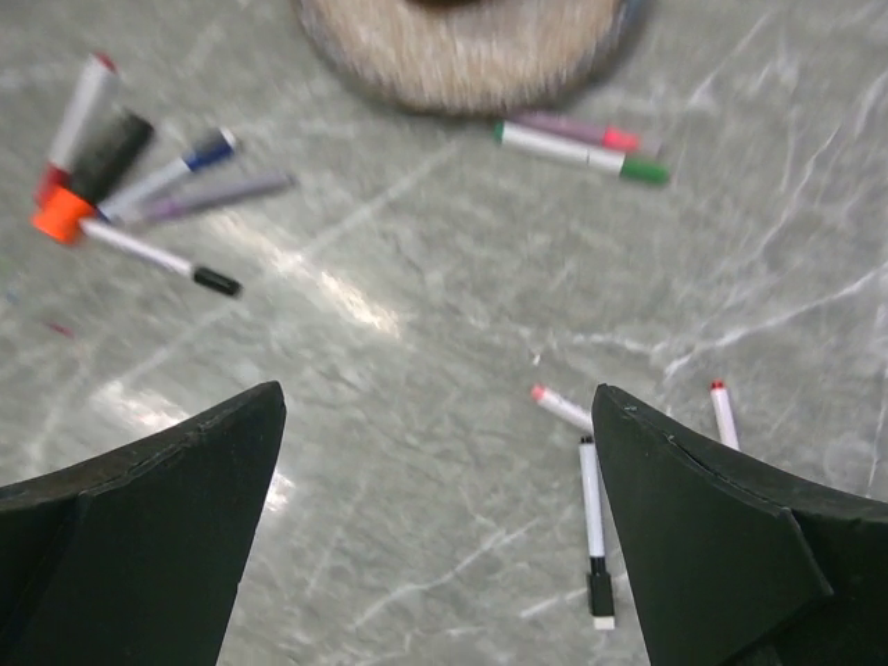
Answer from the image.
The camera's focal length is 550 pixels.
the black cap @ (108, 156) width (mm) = 32
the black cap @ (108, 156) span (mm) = 71
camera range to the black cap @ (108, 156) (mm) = 384
